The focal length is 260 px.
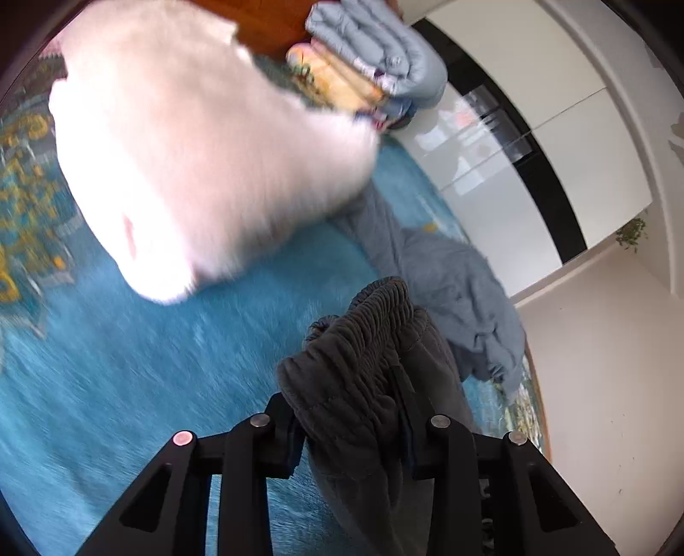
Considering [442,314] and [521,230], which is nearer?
[442,314]

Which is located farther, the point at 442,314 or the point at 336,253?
the point at 442,314

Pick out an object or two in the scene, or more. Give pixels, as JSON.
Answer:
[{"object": "bunched waistband", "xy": [364, 342]}, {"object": "blurred white fluffy garment", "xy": [205, 150]}]

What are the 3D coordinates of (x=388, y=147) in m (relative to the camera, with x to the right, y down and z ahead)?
(0.179, -0.628, 0.945)

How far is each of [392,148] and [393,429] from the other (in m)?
1.150

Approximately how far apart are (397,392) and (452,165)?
1.800 m

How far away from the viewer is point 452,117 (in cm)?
129.5

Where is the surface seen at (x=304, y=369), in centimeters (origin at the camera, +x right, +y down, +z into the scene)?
(-1.4, 2.3, 8.6)

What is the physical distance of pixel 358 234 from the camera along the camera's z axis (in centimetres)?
32.9

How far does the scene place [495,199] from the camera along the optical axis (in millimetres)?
1509

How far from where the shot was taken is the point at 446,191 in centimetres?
158.5

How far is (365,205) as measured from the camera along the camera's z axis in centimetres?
34.0

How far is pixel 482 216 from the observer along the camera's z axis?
160.0 centimetres

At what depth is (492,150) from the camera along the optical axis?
133.5 cm

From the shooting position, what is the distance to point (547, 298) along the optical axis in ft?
8.919

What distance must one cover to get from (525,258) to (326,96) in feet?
5.803

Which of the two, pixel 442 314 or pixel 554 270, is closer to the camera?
pixel 442 314

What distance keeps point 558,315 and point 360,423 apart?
347.4 centimetres
